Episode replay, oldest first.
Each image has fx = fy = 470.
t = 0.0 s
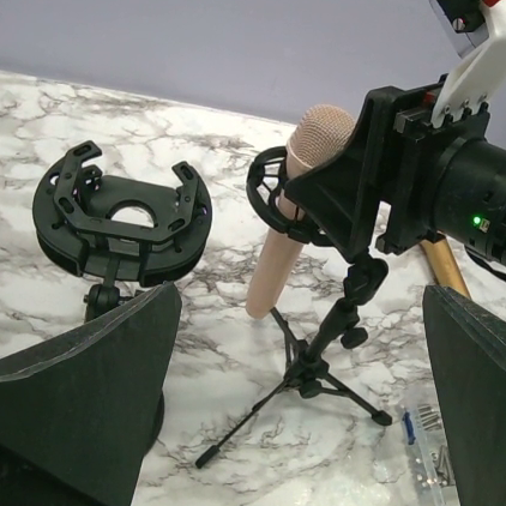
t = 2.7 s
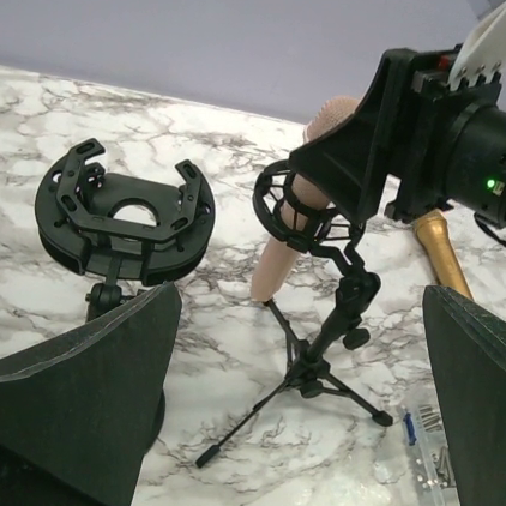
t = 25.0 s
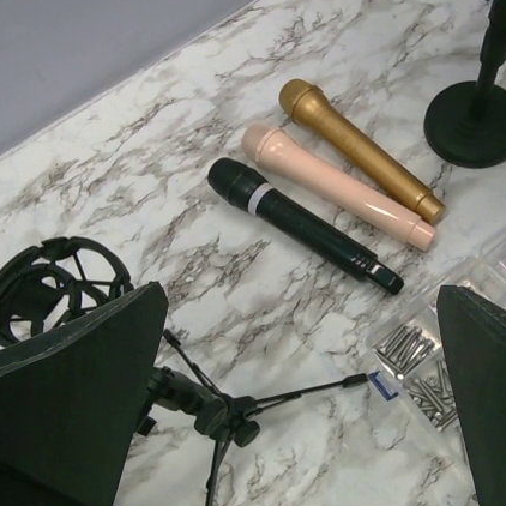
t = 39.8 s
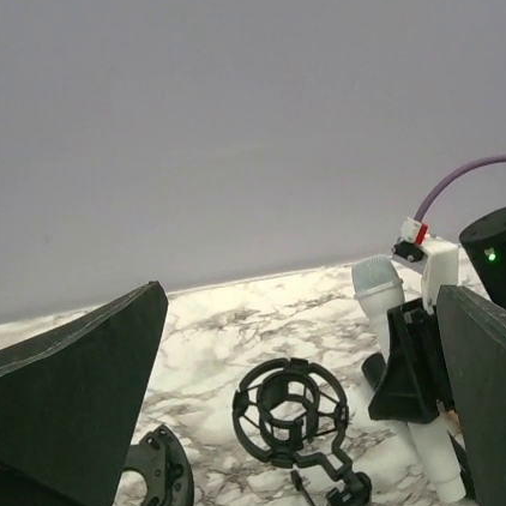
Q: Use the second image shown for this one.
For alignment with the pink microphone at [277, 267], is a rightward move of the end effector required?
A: nope
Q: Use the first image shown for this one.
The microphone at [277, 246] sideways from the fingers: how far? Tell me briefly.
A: Best guess: 3.2cm left.
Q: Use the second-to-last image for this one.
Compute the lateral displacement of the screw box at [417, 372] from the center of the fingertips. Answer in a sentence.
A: My estimate is 9.0cm right.
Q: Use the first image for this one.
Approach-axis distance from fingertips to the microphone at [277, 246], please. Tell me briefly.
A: 16.3cm from the fingertips.
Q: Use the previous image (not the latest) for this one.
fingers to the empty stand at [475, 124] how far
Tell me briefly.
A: 43.2cm.
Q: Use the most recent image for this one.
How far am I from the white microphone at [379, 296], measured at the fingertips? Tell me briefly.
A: About 29.7cm straight-line.
